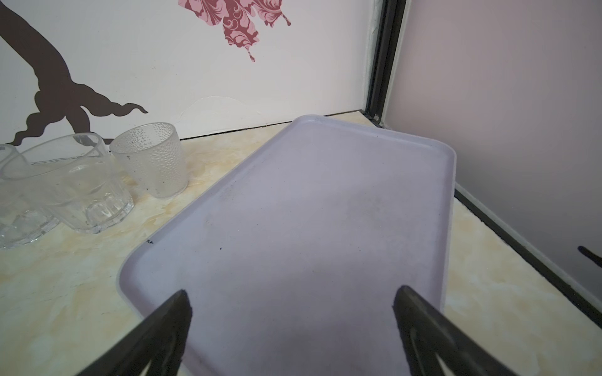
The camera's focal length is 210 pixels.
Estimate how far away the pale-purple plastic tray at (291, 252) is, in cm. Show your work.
Physical size ≈ 31.7 cm
Opposite edges: (145, 242), (447, 250)
Apparent size = √((447 − 145)² + (250 − 242)²) = 302 px
Depth = focal length × physical size / apparent size = 210 × 31.7 / 302 = 22.0 cm
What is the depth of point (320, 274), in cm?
19.8
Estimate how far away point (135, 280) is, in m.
0.205
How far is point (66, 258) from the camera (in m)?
0.234
